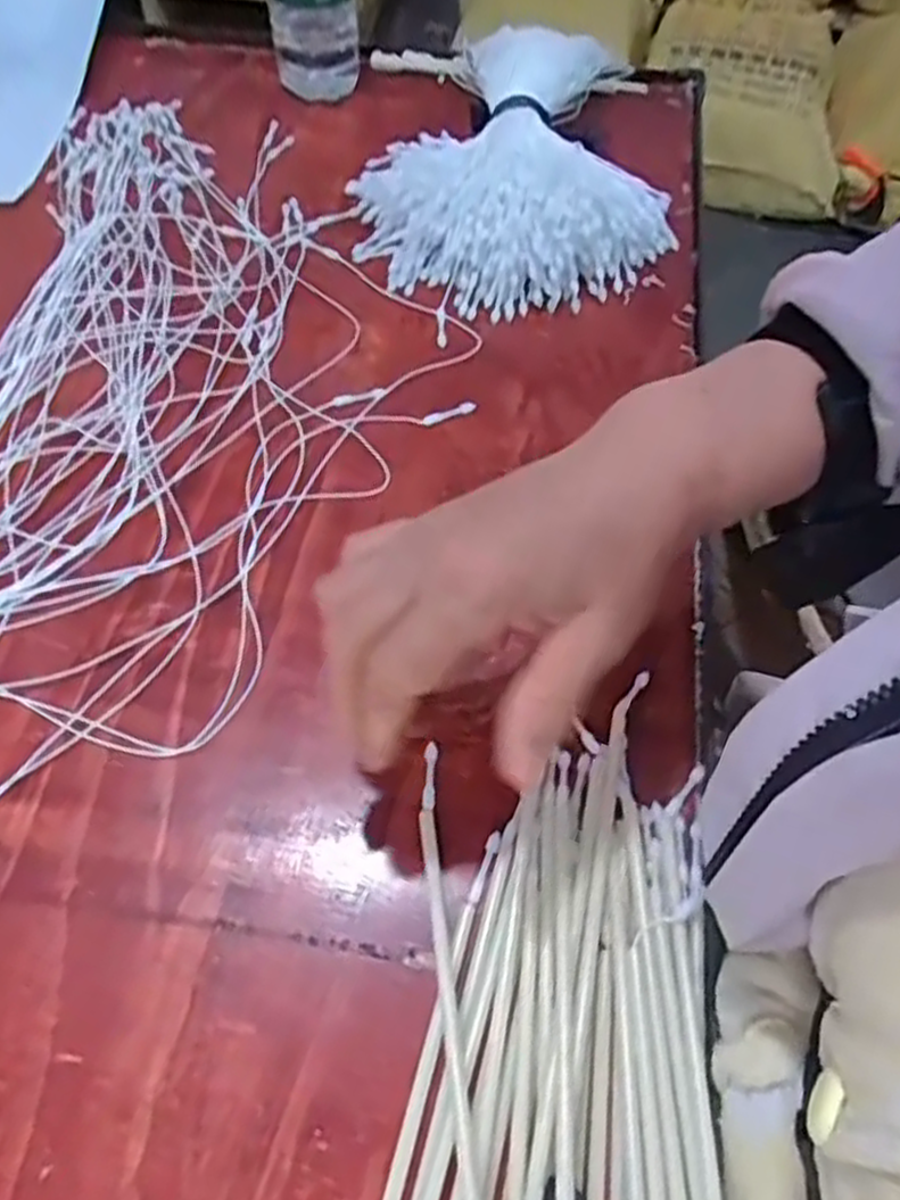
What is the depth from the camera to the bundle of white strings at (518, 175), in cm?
59.0
